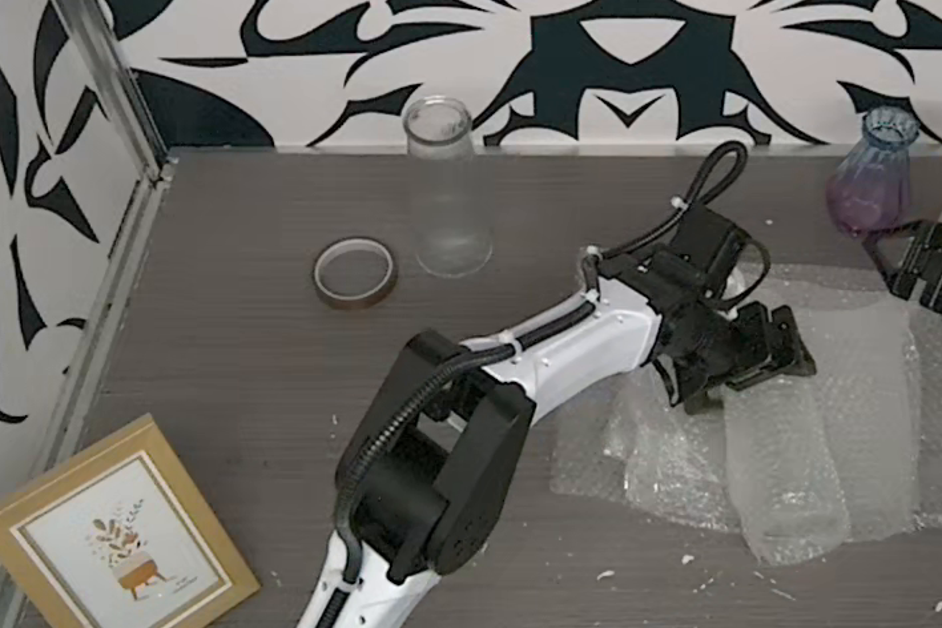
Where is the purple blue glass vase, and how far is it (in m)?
(876, 176), 1.073 m
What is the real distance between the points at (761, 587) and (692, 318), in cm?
27.1
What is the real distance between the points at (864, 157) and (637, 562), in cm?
48.9
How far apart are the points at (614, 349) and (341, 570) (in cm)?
23.3
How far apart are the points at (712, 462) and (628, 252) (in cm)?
24.3
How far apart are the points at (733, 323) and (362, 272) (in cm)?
43.1
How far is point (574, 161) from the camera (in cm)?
127.3
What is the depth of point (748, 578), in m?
0.905
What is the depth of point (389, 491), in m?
0.608
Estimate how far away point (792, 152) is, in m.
1.280
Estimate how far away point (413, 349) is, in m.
0.627
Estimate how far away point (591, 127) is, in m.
1.245
